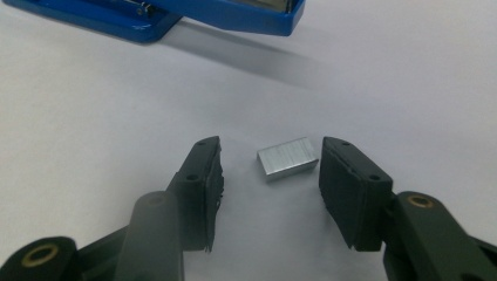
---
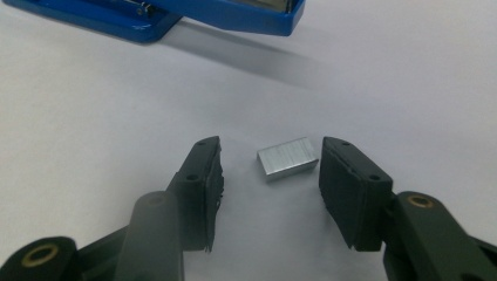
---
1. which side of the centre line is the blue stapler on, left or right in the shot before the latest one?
Left
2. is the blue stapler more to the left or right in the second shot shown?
Left
